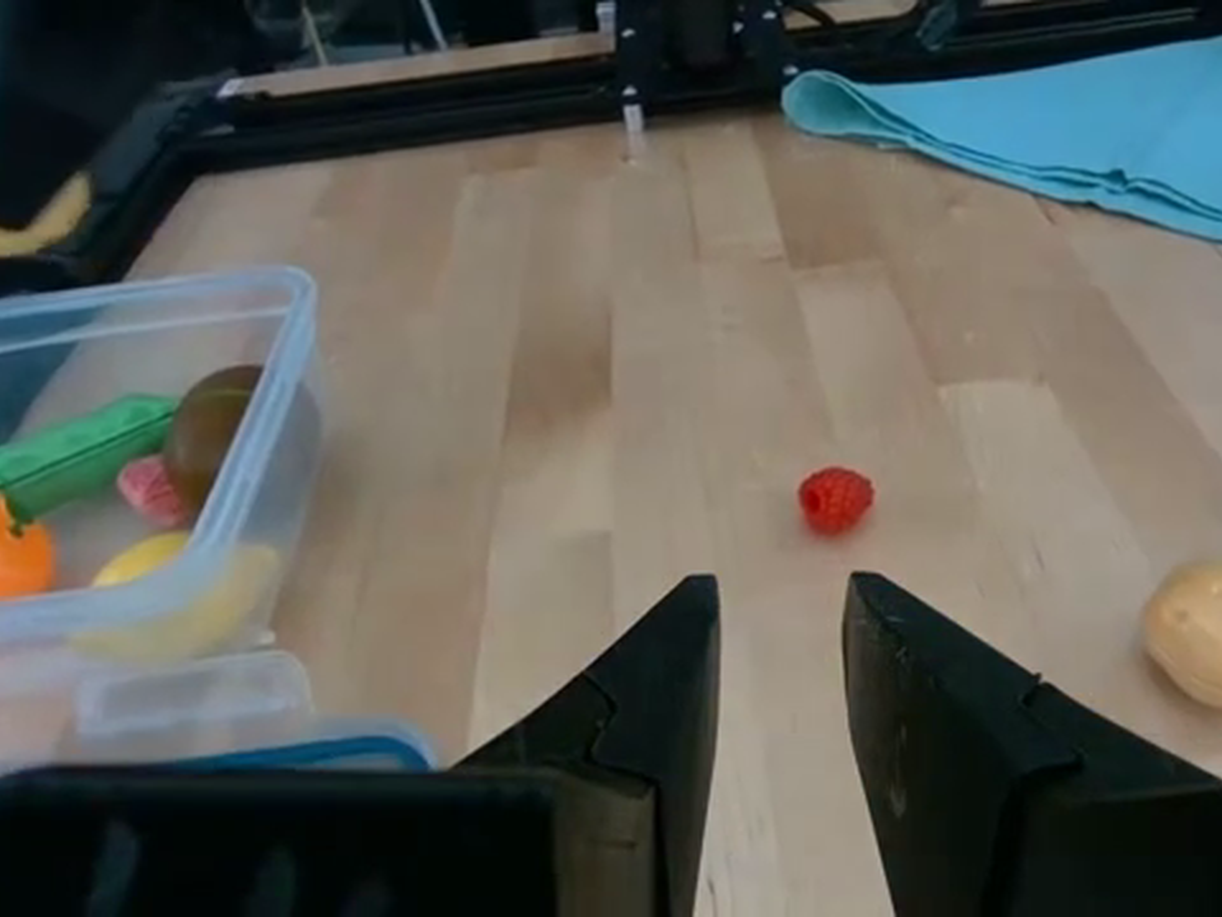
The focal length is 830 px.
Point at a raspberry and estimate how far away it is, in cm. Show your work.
Location: (836, 492)
Edge pixels: (800, 500), (871, 500)
Span in pixels = 871 - 800 = 71 px
Real span ≈ 2.5 cm
Depth = focal length * real span / span in pixels = 830 * 2.5 / 71 = 29.2 cm
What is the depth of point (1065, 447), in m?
0.321
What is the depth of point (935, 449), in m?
0.326
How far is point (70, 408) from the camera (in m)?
0.370
